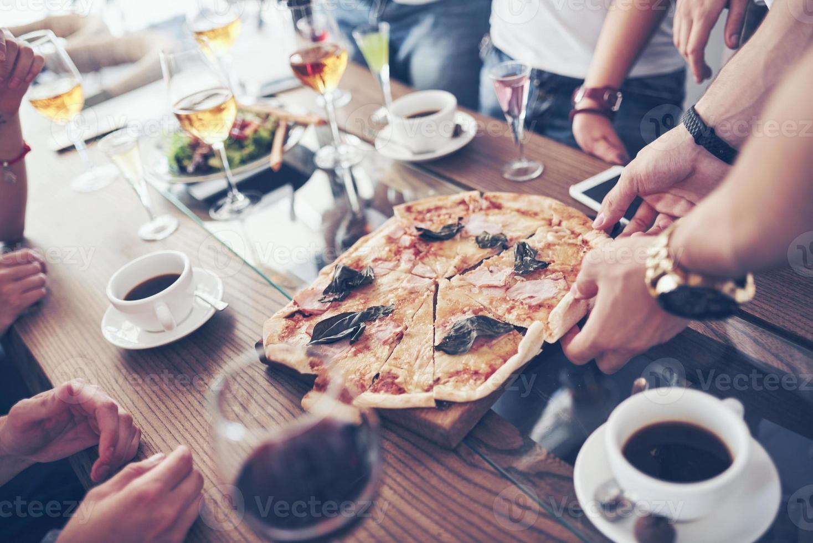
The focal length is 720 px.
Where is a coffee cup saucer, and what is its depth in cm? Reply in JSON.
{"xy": [158, 339], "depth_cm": 71.5}
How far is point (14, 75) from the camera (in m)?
0.858
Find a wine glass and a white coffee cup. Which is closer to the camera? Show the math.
Wine glass: pixel (205, 114), depth ≈ 82.9 cm
White coffee cup: pixel (687, 413), depth ≈ 49.6 cm
Depths: 49.6 < 82.9
Answer: white coffee cup
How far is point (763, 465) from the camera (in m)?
0.485
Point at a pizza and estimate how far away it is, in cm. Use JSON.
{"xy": [438, 301], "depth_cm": 69.7}
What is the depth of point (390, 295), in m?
0.708
